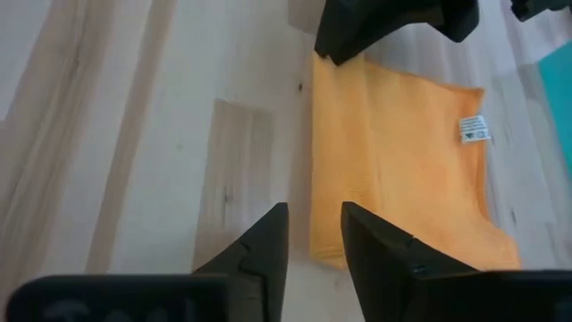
If a spotlight crossed the photo starting at the right edge, would it light the orange cloth at <394, 165> before or after lighting the centre?
Before
Does a rightward nudge carry the small white tag at <474, 124> toward the centre or away from the centre of the image?
Away from the centre
